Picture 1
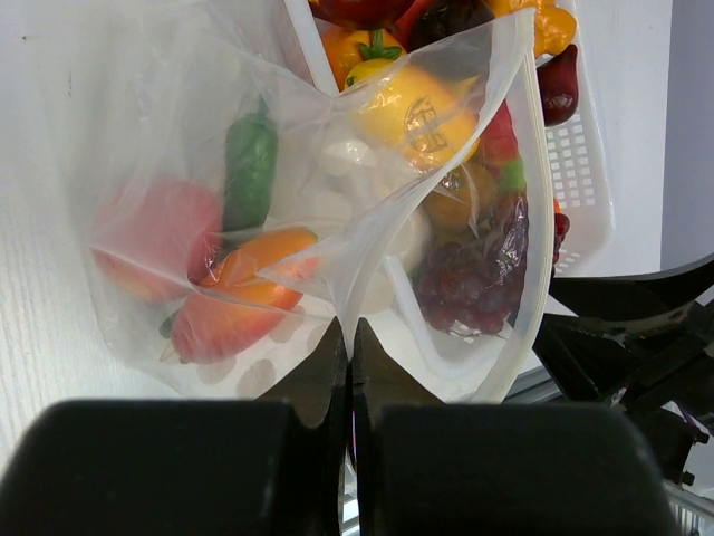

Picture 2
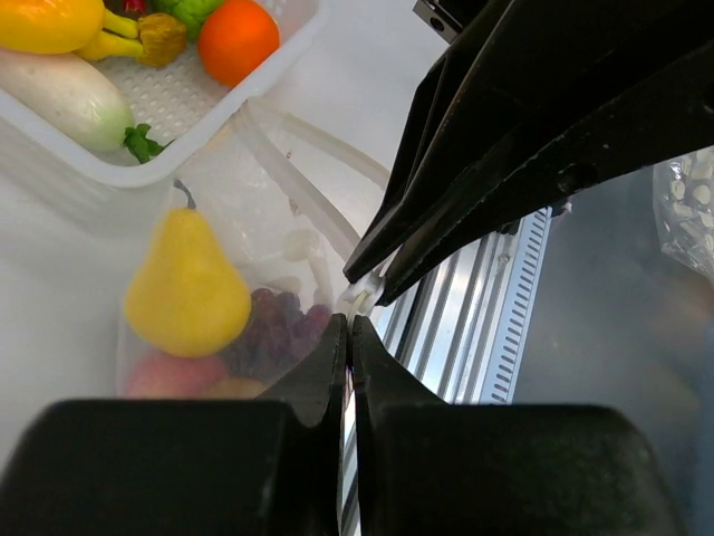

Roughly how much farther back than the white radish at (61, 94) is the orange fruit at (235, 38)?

50 mm

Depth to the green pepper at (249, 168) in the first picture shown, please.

287 mm

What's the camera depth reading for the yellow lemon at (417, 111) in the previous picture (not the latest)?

266 mm

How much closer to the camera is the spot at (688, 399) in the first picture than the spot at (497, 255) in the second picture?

267 mm

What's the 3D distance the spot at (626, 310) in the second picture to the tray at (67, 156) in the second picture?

620 mm

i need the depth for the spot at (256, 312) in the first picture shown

260 mm

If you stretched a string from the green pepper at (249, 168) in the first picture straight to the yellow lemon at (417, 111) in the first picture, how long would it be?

114 mm

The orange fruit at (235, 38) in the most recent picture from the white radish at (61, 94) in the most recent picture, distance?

142 mm

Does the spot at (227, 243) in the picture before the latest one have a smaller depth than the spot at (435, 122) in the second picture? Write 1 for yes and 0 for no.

0

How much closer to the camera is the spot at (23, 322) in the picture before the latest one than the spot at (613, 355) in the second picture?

258 mm

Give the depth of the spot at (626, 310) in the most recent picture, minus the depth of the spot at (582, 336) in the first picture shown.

289 mm

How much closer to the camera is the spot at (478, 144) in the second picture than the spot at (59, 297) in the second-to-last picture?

175 mm

